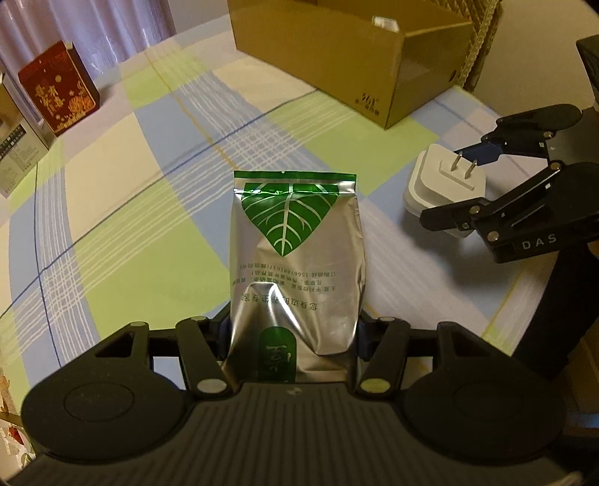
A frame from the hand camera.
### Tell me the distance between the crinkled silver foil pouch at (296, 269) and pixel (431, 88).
approximately 0.337 metres

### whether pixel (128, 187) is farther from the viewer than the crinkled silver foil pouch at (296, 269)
yes

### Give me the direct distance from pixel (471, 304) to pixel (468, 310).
approximately 0.007 metres

